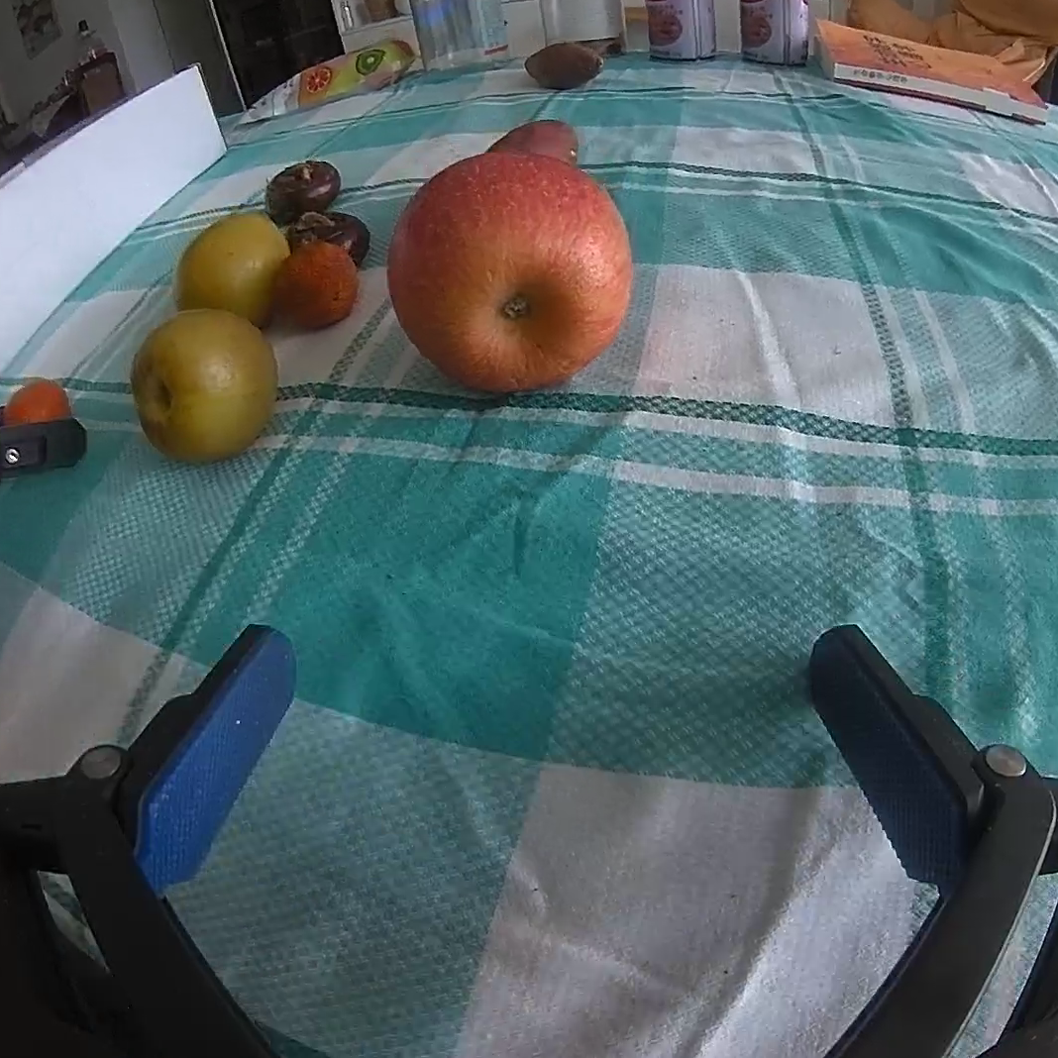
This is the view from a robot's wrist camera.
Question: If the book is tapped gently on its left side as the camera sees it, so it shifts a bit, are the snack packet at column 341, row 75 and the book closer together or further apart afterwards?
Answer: further apart

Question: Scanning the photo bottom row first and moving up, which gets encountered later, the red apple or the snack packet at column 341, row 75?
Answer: the snack packet

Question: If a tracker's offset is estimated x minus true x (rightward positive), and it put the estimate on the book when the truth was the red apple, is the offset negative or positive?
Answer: positive

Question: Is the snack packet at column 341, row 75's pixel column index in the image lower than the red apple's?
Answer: yes

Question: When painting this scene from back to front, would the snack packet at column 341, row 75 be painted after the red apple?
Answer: no

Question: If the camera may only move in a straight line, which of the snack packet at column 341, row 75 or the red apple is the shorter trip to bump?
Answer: the red apple

